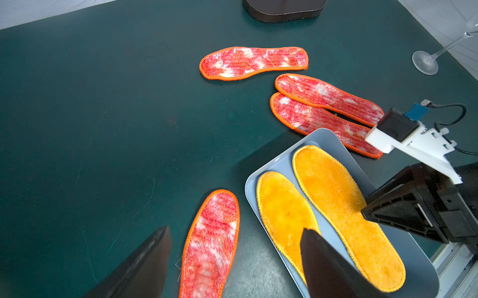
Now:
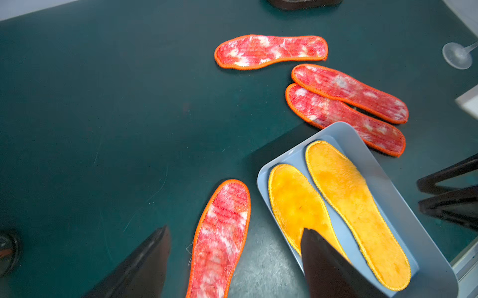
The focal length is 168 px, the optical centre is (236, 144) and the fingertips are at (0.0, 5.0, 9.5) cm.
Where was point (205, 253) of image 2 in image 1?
[195, 267]
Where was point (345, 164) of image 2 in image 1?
[334, 168]
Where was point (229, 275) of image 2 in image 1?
[220, 287]
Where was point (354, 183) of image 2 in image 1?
[343, 188]
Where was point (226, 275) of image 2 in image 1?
[217, 288]
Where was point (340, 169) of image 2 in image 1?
[328, 173]
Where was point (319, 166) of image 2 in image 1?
[306, 172]
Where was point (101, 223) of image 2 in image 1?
[85, 242]
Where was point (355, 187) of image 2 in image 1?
[344, 191]
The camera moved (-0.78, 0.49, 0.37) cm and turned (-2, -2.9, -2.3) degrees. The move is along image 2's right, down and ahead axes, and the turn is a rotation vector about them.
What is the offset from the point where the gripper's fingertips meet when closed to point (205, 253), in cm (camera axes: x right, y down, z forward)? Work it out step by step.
Match in image 1: (195, 267)
Lens distortion: small
Without the rotation = (195, 267) rotated by (2, 2.9, 2.3) degrees = (200, 255)
Shift in x = 200 − 205 = -5 px, too small to triangulate
Depth ≈ 23.8 cm
Right of the camera ≈ -4.4 cm
Down from the camera ≈ 14.6 cm
From the fingertips = (right, down, depth) − fingertips = (-4.4, 14.6, 23.8) − (0.0, 5.0, 9.5) = (-4.4, 9.6, 14.3) cm
Between the fingers? no
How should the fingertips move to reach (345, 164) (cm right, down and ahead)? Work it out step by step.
Match in image 1: (334, 168)
Lens distortion: small
Without the rotation = (334, 168) rotated by (2, 2.9, 2.3) degrees = (344, 167)
Shift in y = 167 − 164 = 3 px, too small to triangulate
Depth ≈ 28.5 cm
Right of the camera ≈ 18.6 cm
Down from the camera ≈ 3.2 cm
From the fingertips = (right, down, depth) − fingertips = (18.6, 3.2, 28.5) − (0.0, 5.0, 9.5) = (18.6, -1.8, 19.0) cm
Between the fingers? no
